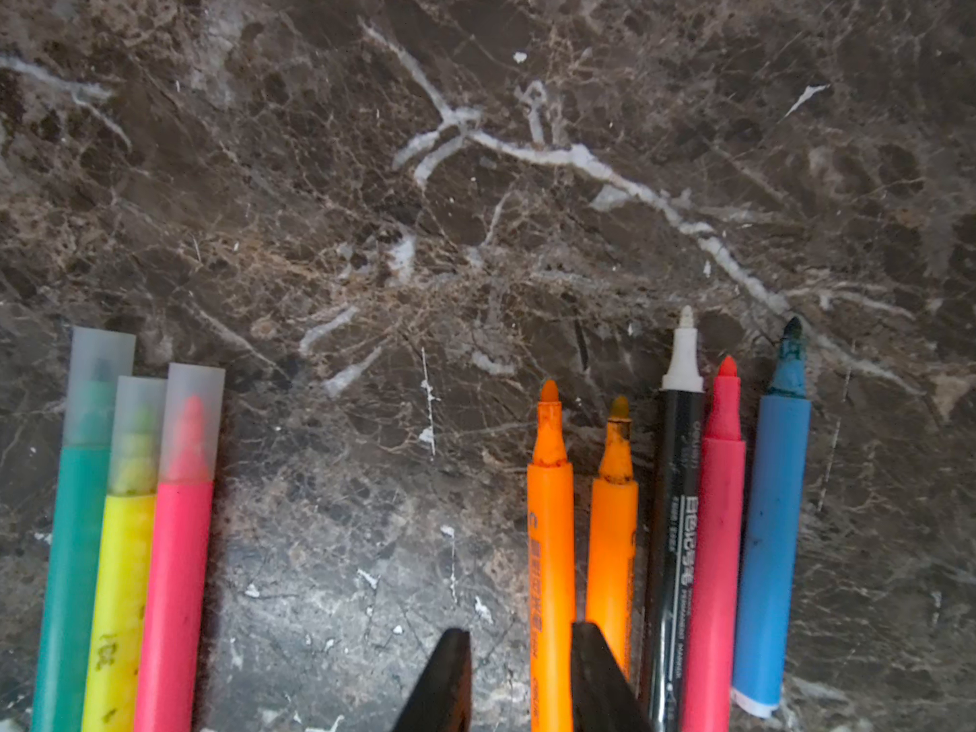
Tell me the sideways offset of the frosted translucent cap at pixel <98, 384> relative to the end effector.
5.4 in left.
Identify whether the end effector should move up or down in the wrist image to point at the frosted translucent cap at pixel <98, 384>.
Should be up.
How far in front of the tool tip does the frosted translucent cap at pixel <98, 384> sit along the tool axis, ignoring sideways offset?
The frosted translucent cap at pixel <98, 384>: 2.7 in.
